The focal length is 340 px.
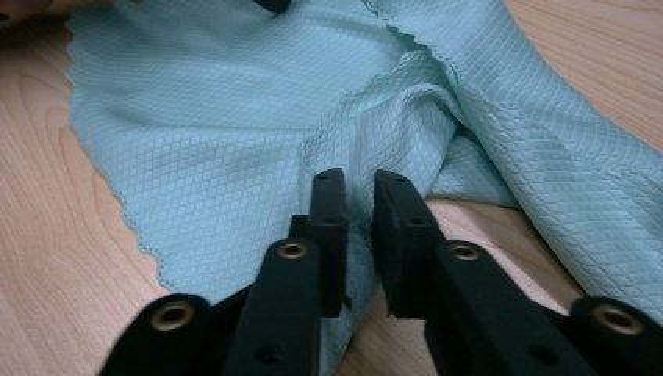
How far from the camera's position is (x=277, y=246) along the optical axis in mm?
70

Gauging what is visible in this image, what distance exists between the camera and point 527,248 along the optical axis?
11.0cm

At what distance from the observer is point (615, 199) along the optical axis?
0.093m

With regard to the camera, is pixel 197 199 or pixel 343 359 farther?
pixel 197 199

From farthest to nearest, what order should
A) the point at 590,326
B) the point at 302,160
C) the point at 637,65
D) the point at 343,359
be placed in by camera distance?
the point at 637,65 > the point at 302,160 > the point at 343,359 > the point at 590,326

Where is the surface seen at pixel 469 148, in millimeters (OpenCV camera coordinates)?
(46, -13, 111)

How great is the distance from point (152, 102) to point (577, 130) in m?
0.160

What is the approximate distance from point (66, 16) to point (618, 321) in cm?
25.0

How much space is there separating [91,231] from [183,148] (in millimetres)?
47

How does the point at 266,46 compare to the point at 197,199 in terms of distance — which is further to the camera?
the point at 266,46

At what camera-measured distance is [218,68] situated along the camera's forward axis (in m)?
0.155

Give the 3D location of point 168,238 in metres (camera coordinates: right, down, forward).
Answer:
(-0.056, 0.018, 0.117)

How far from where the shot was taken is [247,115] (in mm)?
141

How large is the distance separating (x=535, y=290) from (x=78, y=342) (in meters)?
0.141

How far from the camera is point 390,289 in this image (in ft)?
0.255

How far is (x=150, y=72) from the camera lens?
15.7 cm

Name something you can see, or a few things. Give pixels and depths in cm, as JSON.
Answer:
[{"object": "cloth", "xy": [219, 141], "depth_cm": 11.2}]

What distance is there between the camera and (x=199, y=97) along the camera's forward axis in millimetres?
147
